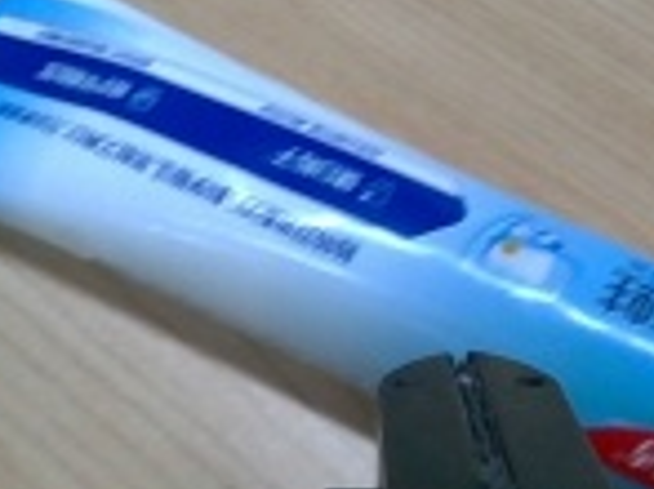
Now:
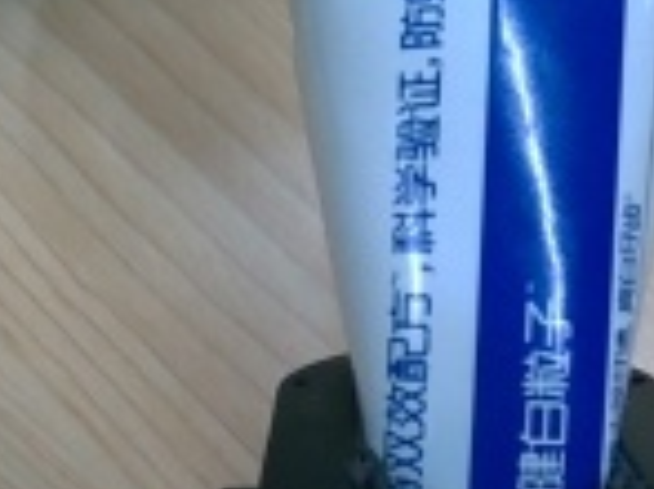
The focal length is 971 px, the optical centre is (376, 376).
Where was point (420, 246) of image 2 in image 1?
moved
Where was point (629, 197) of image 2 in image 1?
moved
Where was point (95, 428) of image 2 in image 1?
out of view
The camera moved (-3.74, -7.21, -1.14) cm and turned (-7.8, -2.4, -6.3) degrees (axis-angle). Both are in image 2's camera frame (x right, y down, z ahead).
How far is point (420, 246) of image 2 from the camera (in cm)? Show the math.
Match in image 1: it moved, so can't triangulate
Depth by eye ~ 7.8 cm
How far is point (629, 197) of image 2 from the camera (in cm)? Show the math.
Match in image 1: it moved, so can't triangulate
Depth by eye ~ 7.7 cm
